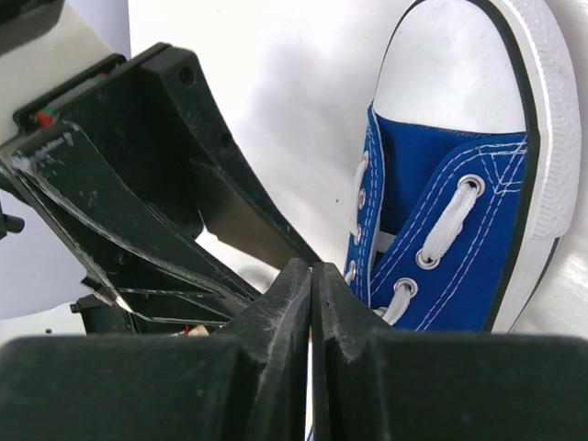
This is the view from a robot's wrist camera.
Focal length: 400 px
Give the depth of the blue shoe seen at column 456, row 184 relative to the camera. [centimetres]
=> 14.6 cm
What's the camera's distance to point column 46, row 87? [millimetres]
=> 147 mm
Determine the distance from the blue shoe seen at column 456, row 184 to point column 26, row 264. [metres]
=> 0.803 m
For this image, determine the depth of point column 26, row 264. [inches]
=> 28.9 in
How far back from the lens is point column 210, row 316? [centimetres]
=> 18.8 cm
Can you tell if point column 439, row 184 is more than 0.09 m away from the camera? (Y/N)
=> Y
